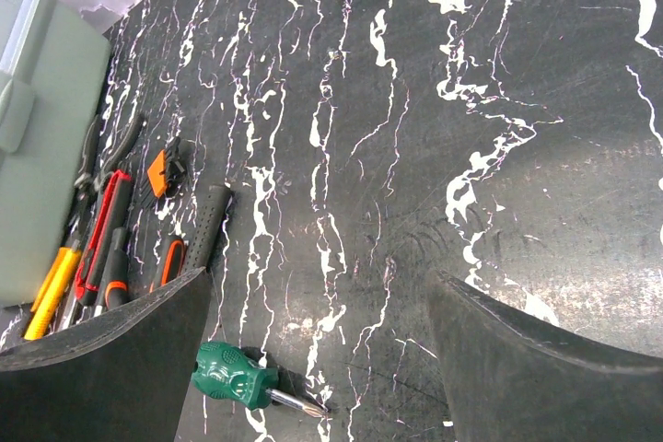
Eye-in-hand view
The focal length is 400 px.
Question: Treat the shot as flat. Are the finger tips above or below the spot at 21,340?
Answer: above

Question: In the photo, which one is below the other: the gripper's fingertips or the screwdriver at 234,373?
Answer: the screwdriver at 234,373

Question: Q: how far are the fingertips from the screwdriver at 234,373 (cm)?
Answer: 12.5 centimetres

